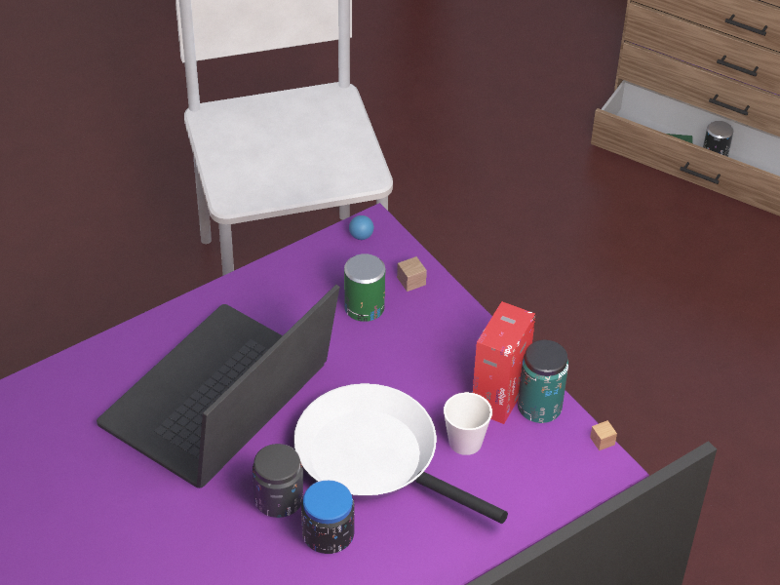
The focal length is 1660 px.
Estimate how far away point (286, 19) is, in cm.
398.0
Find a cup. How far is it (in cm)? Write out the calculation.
Position in the image: (467, 421)
Endpoints: (454, 450), (473, 394)
Span in pixels = √((473 - 454)² + (450 - 394)²) = 59 px
True span ≈ 10.1 cm
Depth = focal length · true span / span in pixels = 1660 · 10.1 / 59 = 284.2 cm
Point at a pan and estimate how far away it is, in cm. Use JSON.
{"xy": [374, 445], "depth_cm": 284.9}
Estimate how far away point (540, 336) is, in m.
4.218
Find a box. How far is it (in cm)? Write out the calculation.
Position in the image: (502, 358)
Endpoints: (489, 402), (513, 306)
Span in pixels = √((513 - 489)² + (402 - 306)²) = 99 px
True span ≈ 17.2 cm
Depth = focal length · true span / span in pixels = 1660 · 17.2 / 99 = 288.4 cm
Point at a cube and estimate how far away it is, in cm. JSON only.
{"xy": [603, 435], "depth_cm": 283.8}
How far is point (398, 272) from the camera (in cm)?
311.2
